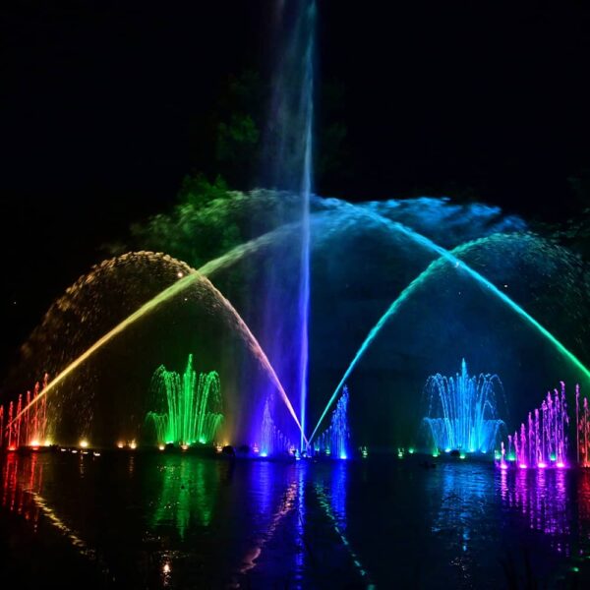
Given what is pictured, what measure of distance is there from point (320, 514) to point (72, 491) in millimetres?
4583

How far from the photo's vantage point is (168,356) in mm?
28375

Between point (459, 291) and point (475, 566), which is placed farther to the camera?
point (459, 291)

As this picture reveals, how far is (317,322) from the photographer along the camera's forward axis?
95.8 feet

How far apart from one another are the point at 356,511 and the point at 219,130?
16465mm

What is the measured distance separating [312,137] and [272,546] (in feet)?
61.5

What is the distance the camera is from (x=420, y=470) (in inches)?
647

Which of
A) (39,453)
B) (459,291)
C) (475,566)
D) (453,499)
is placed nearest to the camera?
(475,566)

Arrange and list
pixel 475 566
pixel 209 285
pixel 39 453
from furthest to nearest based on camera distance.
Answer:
pixel 209 285, pixel 39 453, pixel 475 566

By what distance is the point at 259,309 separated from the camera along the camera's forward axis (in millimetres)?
25281

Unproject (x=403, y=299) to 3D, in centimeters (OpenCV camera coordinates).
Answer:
(444, 18, 2892)

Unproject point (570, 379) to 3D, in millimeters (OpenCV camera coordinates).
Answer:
(10678, 3255, 27391)

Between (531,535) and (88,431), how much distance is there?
23.3 metres

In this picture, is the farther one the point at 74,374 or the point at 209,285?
the point at 74,374

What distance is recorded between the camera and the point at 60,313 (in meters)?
30.6

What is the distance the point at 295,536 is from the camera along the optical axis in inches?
317

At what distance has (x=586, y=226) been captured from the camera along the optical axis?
20.2m

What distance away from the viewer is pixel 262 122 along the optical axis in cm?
2392

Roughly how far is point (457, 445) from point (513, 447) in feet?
7.20

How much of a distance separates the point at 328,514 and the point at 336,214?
16.1m

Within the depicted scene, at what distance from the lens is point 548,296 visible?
2484 centimetres

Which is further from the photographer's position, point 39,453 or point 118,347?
point 118,347

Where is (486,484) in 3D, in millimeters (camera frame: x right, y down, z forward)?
(3730, 3691, 13797)
